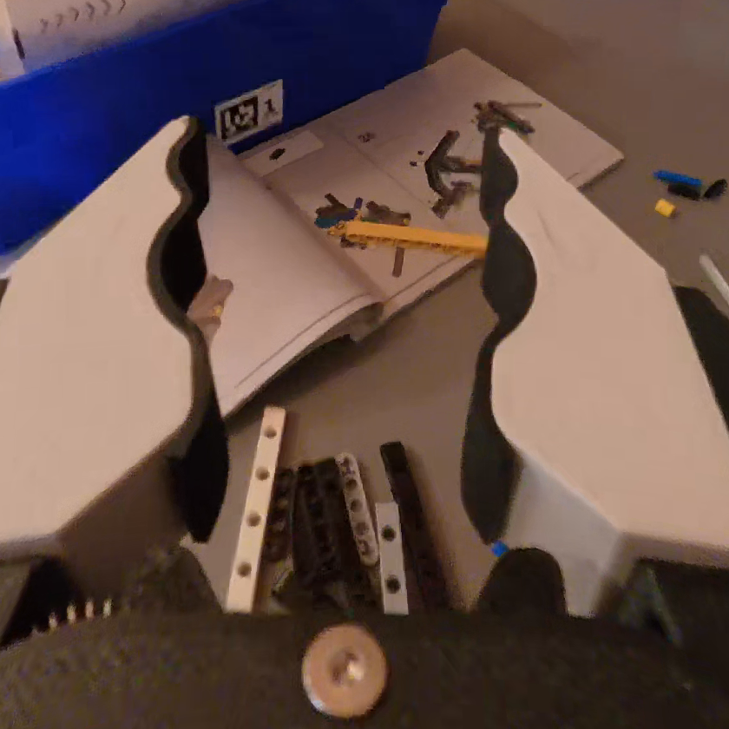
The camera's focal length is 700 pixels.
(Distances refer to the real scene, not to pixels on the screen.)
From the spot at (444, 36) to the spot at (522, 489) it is 42.6 centimetres.
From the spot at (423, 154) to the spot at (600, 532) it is 32.5 centimetres.
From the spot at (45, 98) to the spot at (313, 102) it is 15.5 centimetres.
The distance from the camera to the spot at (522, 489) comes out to 7.6 centimetres.
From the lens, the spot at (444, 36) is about 43.0 centimetres away.
